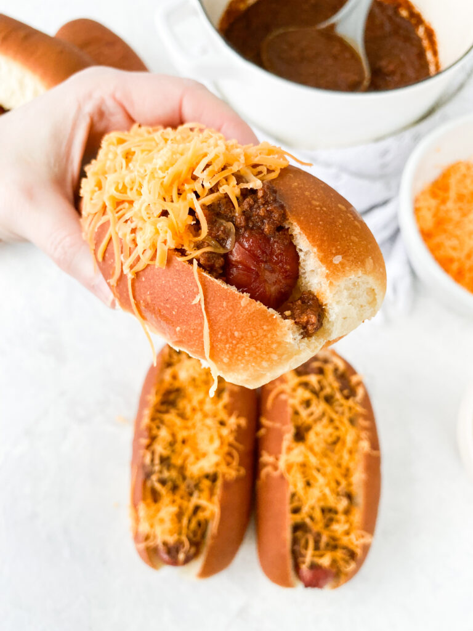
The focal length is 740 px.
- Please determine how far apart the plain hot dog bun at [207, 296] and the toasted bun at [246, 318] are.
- 0.6 inches
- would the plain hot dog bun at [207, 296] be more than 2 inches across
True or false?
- true
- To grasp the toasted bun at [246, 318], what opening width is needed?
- 2.4 inches
